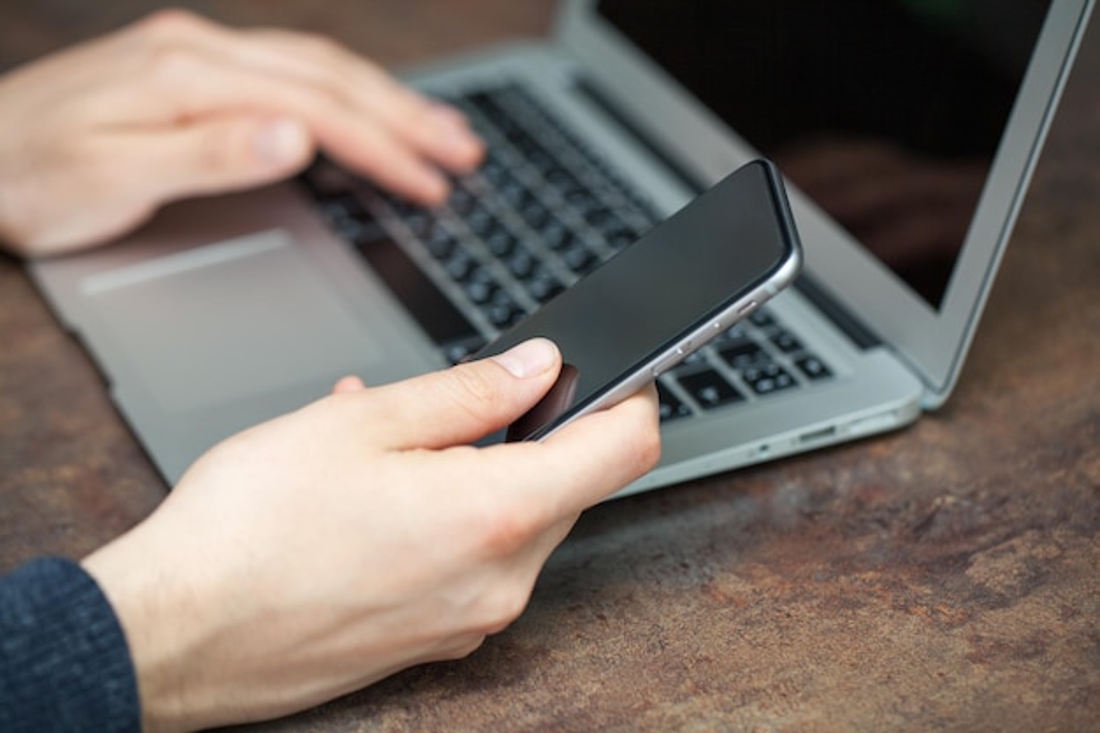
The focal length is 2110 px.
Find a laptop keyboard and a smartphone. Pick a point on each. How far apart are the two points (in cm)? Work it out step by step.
Laptop keyboard: pixel (535, 250), depth ≈ 84.6 cm
Smartphone: pixel (661, 297), depth ≈ 66.4 cm
Gap in the image plane ≈ 4.8 cm
Depth gap = 84.6 - 66.4 = 18.2 cm
Total distance = √(gap in the image plane² + depth gap²) = √(4.8² + 18.2²) = 18.8 cm
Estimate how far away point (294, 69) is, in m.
0.899
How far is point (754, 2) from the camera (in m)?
0.839
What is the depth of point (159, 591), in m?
0.626
